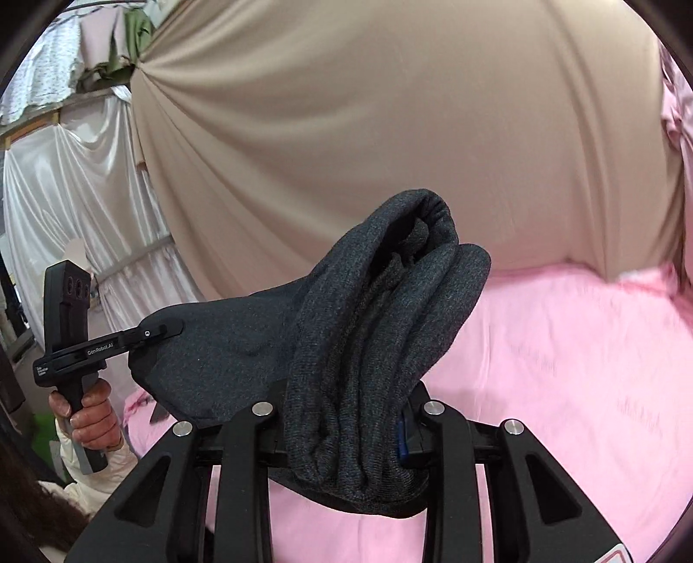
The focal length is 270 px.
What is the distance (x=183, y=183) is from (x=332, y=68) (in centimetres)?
56.9

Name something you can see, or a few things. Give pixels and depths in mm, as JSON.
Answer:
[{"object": "pink sheet", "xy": [563, 368], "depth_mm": 272}, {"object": "pants", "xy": [368, 325], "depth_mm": 90}]

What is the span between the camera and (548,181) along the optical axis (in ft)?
1.068

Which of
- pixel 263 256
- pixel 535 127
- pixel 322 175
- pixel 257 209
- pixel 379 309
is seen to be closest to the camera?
pixel 379 309

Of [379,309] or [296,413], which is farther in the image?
[379,309]

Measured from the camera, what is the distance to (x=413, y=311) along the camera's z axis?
85mm

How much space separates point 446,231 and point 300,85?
46.1 cm

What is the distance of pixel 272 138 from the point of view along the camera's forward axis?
0.475 m

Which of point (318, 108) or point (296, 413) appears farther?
point (318, 108)

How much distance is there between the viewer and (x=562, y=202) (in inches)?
13.29

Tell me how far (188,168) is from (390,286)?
80.4cm

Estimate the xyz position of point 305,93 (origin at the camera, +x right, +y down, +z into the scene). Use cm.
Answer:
(-6.5, -35.8, 38.8)

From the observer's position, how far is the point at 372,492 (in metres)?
0.062

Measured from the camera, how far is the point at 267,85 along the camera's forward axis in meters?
0.394

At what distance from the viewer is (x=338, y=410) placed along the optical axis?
0.257 ft

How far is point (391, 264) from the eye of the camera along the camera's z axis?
0.097 metres

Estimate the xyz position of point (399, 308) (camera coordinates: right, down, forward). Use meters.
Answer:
(0.019, 0.006, 0.086)

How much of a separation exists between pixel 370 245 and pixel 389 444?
0.062 meters
